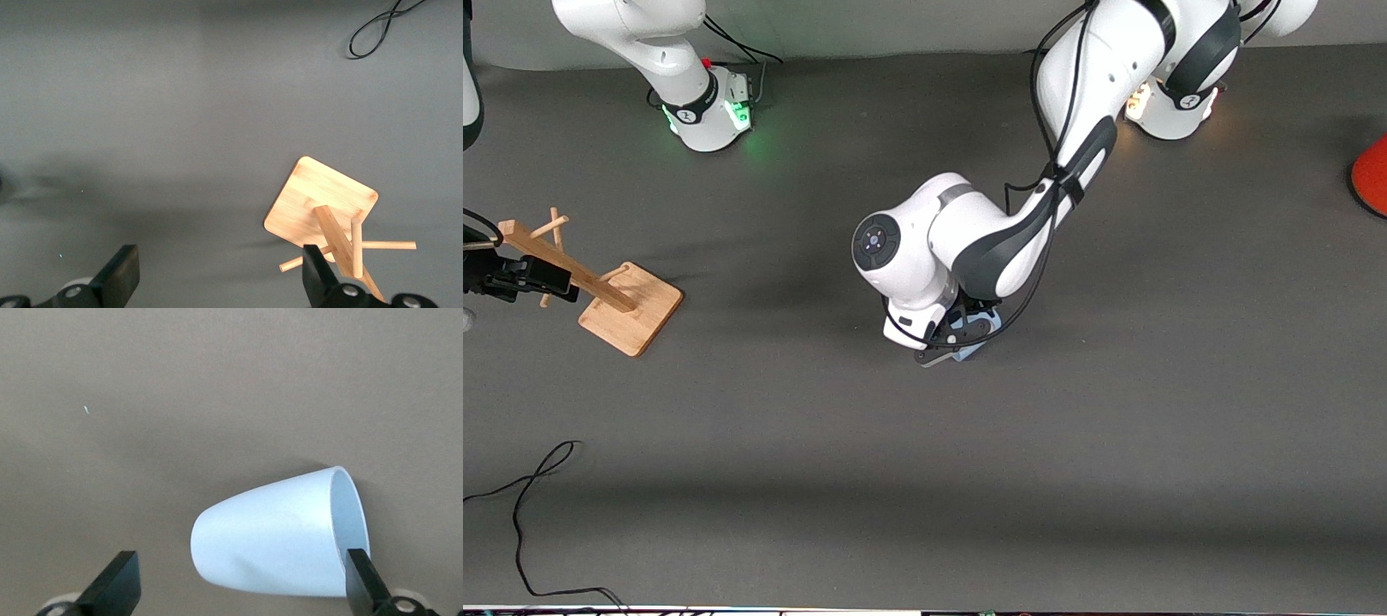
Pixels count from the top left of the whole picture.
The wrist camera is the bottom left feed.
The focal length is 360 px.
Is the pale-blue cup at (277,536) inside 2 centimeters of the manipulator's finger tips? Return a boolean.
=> false
